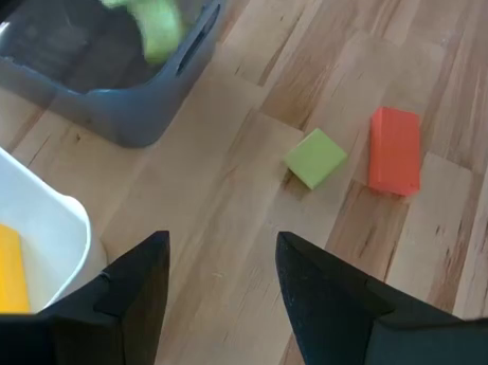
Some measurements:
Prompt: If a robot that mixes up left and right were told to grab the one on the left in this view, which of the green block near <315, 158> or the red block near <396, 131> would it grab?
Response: the red block

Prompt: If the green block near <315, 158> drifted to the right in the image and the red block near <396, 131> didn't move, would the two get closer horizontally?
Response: yes

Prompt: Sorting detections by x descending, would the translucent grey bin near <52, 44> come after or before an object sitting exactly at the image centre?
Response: after

